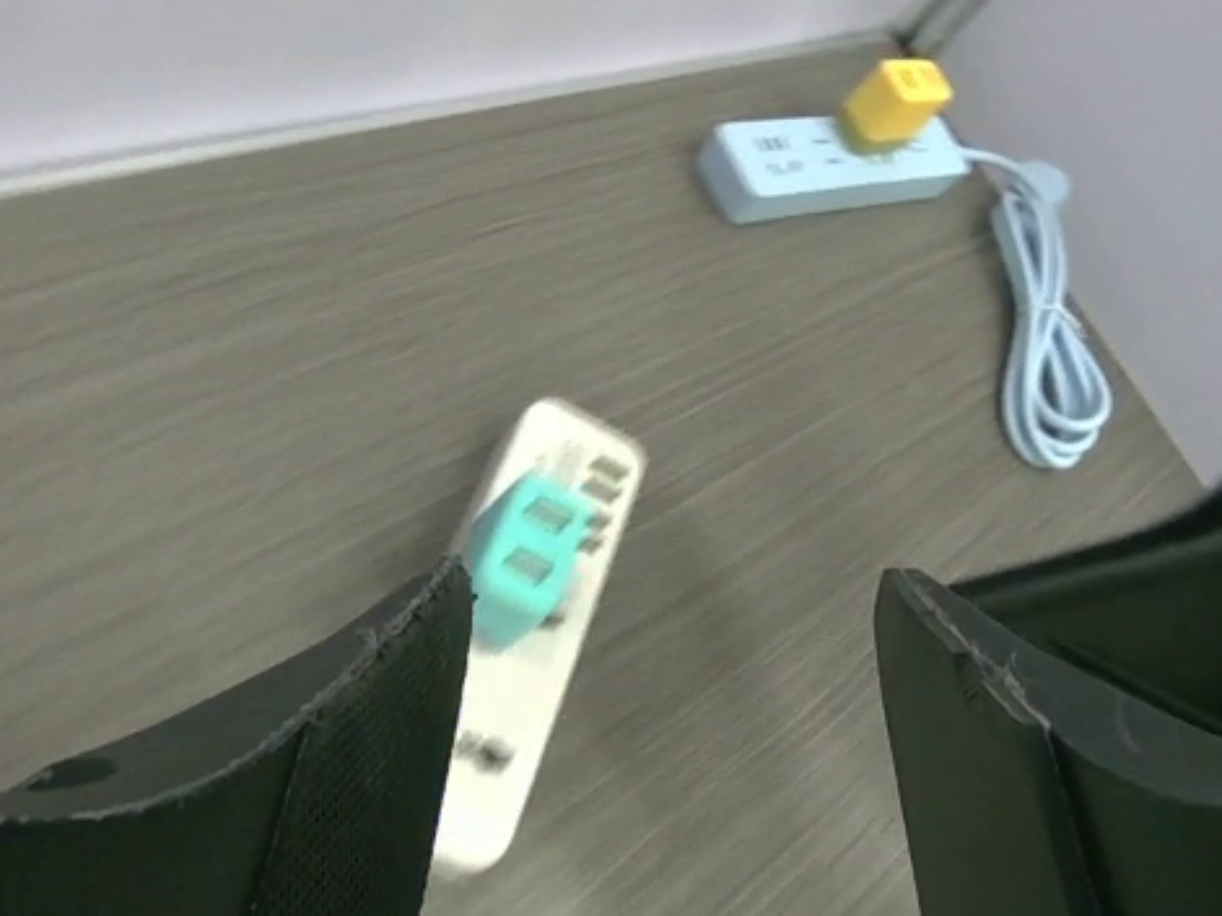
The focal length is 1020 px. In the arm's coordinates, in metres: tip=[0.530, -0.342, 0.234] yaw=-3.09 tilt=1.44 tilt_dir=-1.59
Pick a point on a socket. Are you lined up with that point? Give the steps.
Socket: at (766, 169)
Going straight down, the gripper lands at: (368, 834)
Gap right in the picture ≈ 0.132 m
Gap up in the picture ≈ 0.312 m
Picture right, in the arm's axes = (cos(yaw), sin(yaw)) = (cos(-3.09), sin(-3.09)) = (-0.999, -0.052)
Picture up, in the arm's axes = (-sin(yaw), cos(yaw)) = (0.052, -0.999)
Move = gap right * picture right + gap up * picture up = 0.132 * (-0.999, -0.052) + 0.312 * (0.052, -0.999) = (-0.116, -0.319) m
New position = tip + move = (0.530, -0.342) + (-0.116, -0.319) = (0.414, -0.661) m
Length of the move = sqrt((-0.116)^2 + (-0.319)^2) = 0.339 m
Lined up (within 0.02 m)? 0.339 >= 0.02, so no
